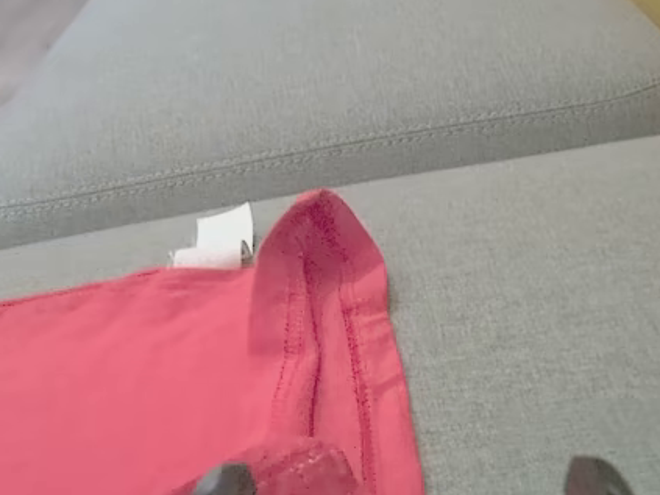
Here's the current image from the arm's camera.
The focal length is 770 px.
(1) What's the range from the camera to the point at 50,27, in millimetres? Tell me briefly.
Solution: Seen from the camera, the point at 50,27 lies at a depth of 2557 mm.
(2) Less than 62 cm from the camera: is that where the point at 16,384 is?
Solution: Yes.
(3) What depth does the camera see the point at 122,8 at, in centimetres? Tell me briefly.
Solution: The estimated depth of the point at 122,8 from the camera is 82.6 cm.
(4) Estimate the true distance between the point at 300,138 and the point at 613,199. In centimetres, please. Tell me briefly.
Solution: Between the point at 300,138 and the point at 613,199, the distance is 26.0 cm.
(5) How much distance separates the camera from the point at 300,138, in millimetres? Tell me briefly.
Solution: The range from the camera to the point at 300,138 is 535 mm.
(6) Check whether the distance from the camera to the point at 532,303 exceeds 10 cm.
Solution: Yes.
